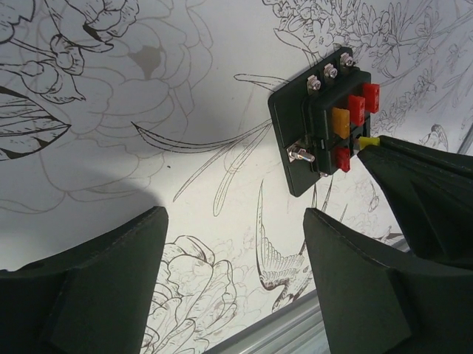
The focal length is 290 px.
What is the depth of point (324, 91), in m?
0.177
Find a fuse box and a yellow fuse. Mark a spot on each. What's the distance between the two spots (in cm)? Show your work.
Fuse box: pixel (321, 112), depth ≈ 17.1 cm
Yellow fuse: pixel (341, 116), depth ≈ 17.0 cm
Difference across the image ≈ 1.2 cm
Depth difference = 17.1 - 17.0 = 0.1 cm
Total distance = √(difference across the image² + depth difference²) = √(1.2² + 0.1²) = 1.2 cm
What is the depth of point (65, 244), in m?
0.131
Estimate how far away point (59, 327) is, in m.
0.065
